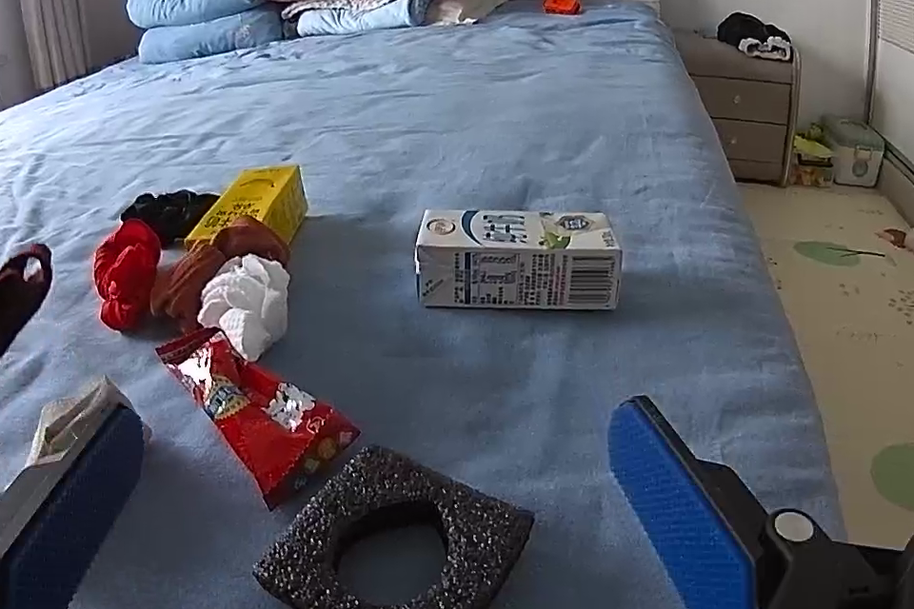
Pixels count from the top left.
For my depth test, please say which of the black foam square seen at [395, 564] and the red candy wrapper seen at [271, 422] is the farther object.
the red candy wrapper
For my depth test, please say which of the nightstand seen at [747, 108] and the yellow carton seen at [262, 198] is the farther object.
the nightstand
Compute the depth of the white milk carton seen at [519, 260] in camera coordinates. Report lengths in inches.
11.7 inches
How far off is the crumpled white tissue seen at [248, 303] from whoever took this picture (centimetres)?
28.0 centimetres
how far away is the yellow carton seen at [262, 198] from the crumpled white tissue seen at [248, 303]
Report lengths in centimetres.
13.4 centimetres
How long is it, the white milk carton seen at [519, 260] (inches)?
4.4 inches
